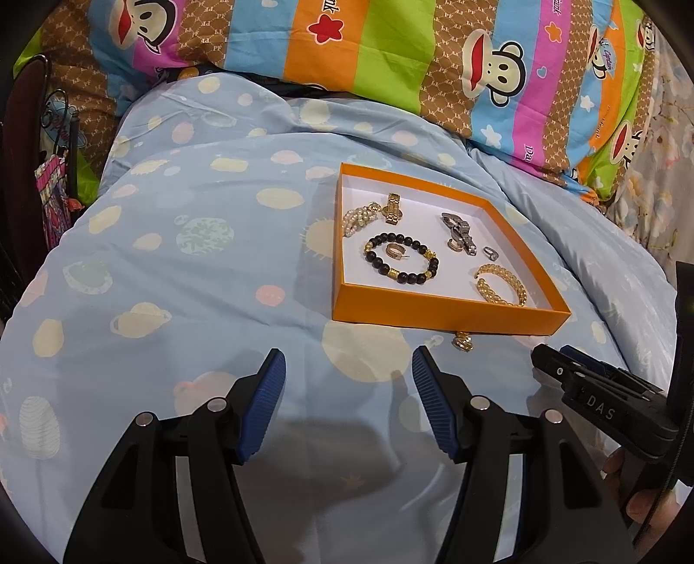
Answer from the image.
Q1. Determine whether the spot at pixel 471,113 or the spot at pixel 193,269 is closer to the camera.
a) the spot at pixel 471,113
b) the spot at pixel 193,269
A1. b

Q2. Determine whether the spot at pixel 503,146 or the spot at pixel 239,83 is closer to the camera.
a) the spot at pixel 503,146
b) the spot at pixel 239,83
A2. b

Q3. Determine whether the spot at pixel 457,65 or the spot at pixel 518,368 is closer to the camera.
a) the spot at pixel 518,368
b) the spot at pixel 457,65
A3. a

